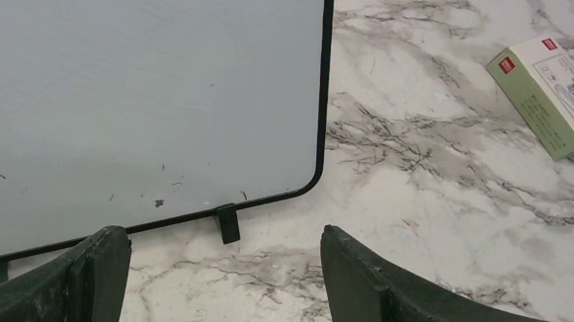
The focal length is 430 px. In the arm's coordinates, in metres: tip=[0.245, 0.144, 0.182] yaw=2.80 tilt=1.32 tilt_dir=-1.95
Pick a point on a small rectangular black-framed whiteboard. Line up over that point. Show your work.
Small rectangular black-framed whiteboard: pixel (74, 87)
Going straight down, the gripper lands at: (204, 310)
Offset right in the image ≈ -0.077 m
Offset up in the image ≈ 0.096 m
Image right, in the arm's axes = (cos(yaw), sin(yaw)) = (cos(2.80), sin(2.80)) = (-0.942, 0.335)
Image up, in the arm's axes = (-sin(yaw), cos(yaw)) = (-0.335, -0.942)
Move = offset right × image right + offset up × image up = -0.077 × (-0.942, 0.335) + 0.096 × (-0.335, -0.942) = (0.040, -0.116) m
Target = tip + move = (0.245, 0.144) + (0.040, -0.116) = (0.285, 0.028) m
Distance to move = √(0.040² + (-0.116)²) = 0.123 m
Lined up already (within 0.02 m)? 0.123 ≥ 0.02, so no
